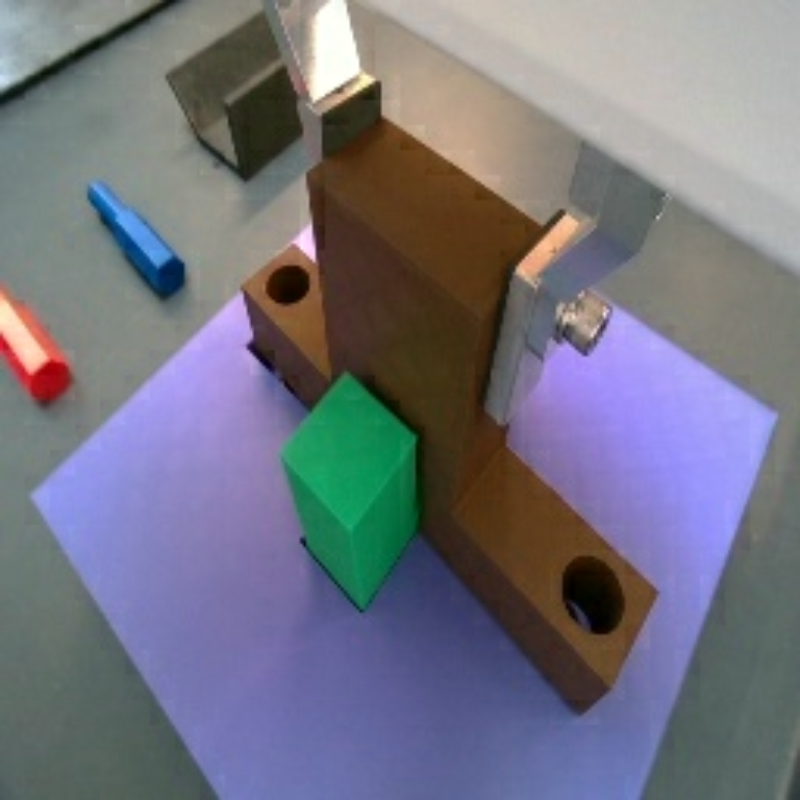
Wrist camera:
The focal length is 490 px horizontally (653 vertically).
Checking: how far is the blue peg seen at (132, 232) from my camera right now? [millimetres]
~323 mm
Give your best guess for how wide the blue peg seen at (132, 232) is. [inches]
~1 in
